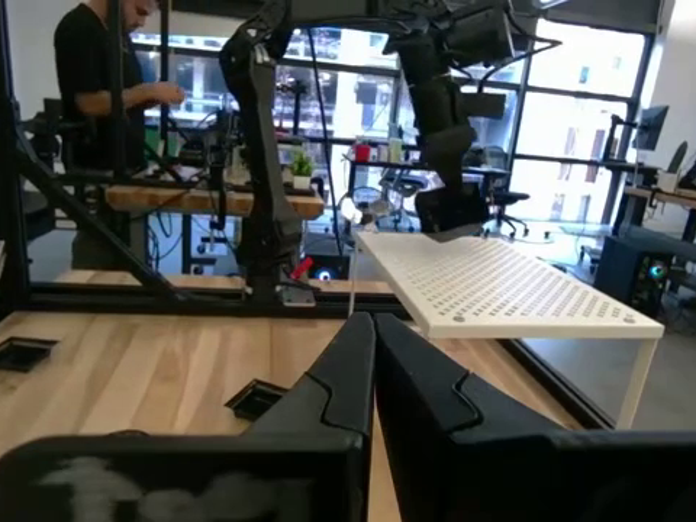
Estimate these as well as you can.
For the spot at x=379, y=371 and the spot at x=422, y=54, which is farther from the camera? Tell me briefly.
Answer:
The spot at x=422, y=54 is the more distant one.
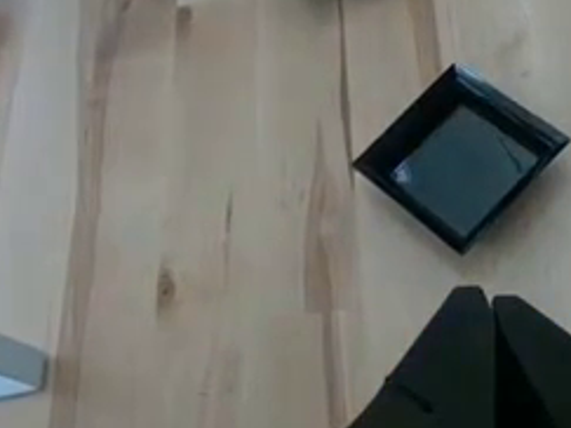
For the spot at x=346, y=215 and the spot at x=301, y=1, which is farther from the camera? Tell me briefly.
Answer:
The spot at x=301, y=1 is the more distant one.
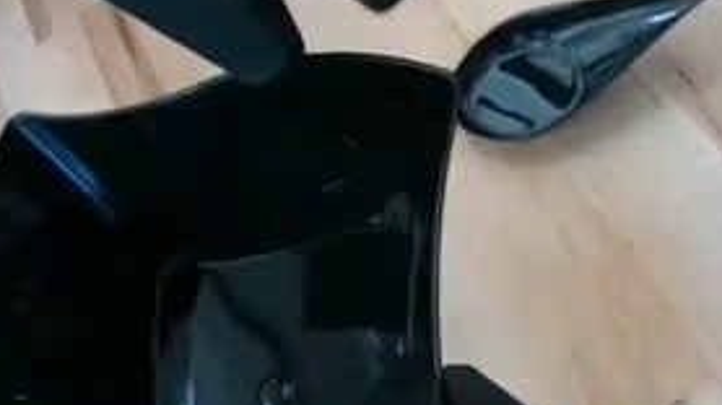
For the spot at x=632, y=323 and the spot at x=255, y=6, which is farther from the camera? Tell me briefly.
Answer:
The spot at x=632, y=323 is the more distant one.
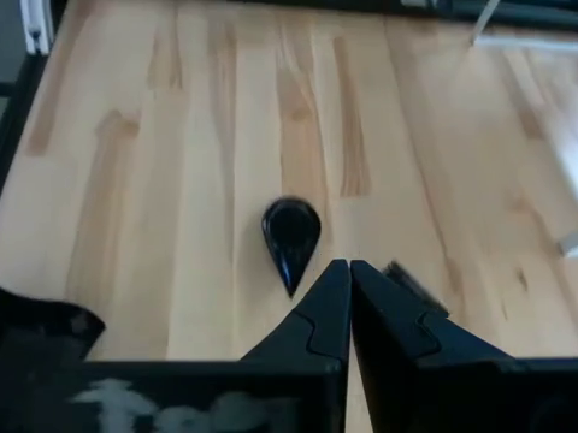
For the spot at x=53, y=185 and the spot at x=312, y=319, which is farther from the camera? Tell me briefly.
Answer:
The spot at x=53, y=185 is the more distant one.
